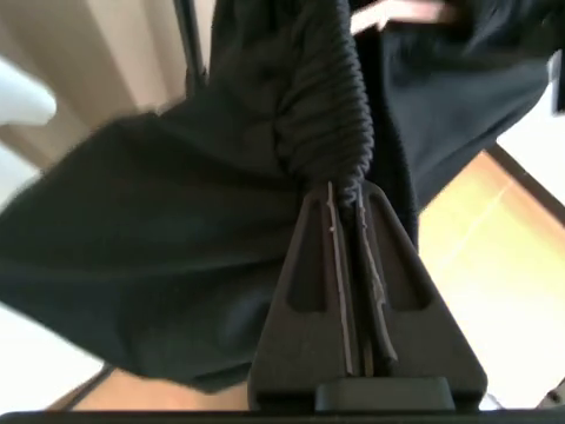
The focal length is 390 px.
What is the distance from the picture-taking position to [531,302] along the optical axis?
132.5 cm

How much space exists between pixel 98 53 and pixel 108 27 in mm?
58

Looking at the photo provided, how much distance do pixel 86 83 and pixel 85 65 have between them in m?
0.06

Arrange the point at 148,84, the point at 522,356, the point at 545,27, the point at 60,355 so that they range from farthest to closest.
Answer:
the point at 522,356
the point at 148,84
the point at 60,355
the point at 545,27

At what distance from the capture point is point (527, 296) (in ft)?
4.37

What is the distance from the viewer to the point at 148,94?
0.84 metres

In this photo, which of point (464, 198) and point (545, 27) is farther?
point (464, 198)

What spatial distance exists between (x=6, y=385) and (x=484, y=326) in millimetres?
1308

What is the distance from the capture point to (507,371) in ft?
4.05

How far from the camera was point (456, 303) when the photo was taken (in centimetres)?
130.6

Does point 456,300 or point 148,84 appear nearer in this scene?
point 148,84

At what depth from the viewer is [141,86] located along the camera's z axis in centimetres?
79.3

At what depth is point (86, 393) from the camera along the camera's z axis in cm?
114.2

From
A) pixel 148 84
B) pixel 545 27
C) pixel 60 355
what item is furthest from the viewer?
pixel 148 84

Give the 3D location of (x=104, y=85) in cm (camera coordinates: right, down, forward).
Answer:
(-32.2, -23.1, 73.3)

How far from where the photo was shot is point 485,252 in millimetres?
1383

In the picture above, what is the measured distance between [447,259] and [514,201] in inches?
15.48

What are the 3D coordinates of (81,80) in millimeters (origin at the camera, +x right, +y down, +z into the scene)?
(-355, -234, 719)

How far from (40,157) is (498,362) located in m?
1.41

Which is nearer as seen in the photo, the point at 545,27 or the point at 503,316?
the point at 545,27

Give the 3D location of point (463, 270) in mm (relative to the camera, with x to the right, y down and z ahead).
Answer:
(655, 211, 1354)

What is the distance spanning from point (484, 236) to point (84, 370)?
1.32m

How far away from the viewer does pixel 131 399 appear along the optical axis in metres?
1.14
